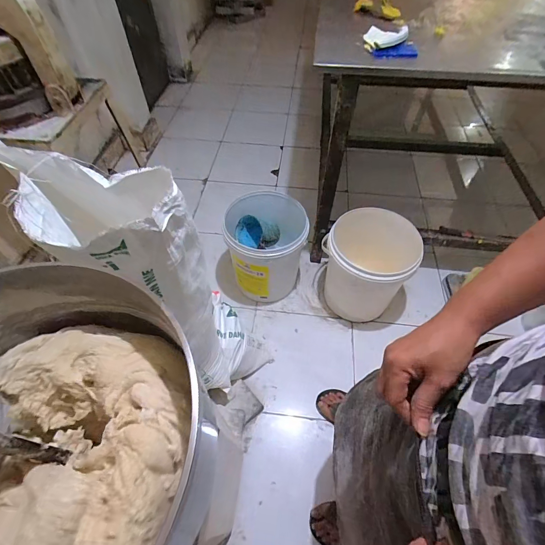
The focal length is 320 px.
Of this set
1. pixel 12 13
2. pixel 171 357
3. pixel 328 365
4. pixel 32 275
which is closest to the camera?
pixel 32 275

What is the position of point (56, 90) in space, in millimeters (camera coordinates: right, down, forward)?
(-602, -509, 895)

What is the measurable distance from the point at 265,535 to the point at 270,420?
0.307 m

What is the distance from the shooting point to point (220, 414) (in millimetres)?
1065

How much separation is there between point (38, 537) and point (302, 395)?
0.880 meters

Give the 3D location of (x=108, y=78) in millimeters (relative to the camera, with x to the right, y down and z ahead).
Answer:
(-913, -1082, 1786)

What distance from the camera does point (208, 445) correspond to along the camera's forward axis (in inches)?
40.16

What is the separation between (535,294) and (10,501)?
66.6cm

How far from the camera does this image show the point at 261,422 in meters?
1.094

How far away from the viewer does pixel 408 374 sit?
318 millimetres

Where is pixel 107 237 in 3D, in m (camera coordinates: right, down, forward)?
(-0.256, -0.054, 0.497)

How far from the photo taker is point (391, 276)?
3.404 ft

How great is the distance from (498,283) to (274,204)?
1.042m

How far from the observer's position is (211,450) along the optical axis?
101.3cm

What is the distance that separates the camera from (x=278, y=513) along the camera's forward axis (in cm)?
96.5

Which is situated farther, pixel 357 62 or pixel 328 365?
pixel 328 365

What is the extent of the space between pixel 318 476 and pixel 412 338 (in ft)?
2.985

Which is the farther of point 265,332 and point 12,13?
point 265,332

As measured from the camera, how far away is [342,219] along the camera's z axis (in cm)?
116.2

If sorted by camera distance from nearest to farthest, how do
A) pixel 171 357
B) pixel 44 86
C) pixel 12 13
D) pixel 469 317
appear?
pixel 469 317, pixel 171 357, pixel 12 13, pixel 44 86

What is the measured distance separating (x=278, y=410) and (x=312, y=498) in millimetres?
273

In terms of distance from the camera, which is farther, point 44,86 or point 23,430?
point 44,86

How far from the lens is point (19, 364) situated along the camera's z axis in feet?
1.675
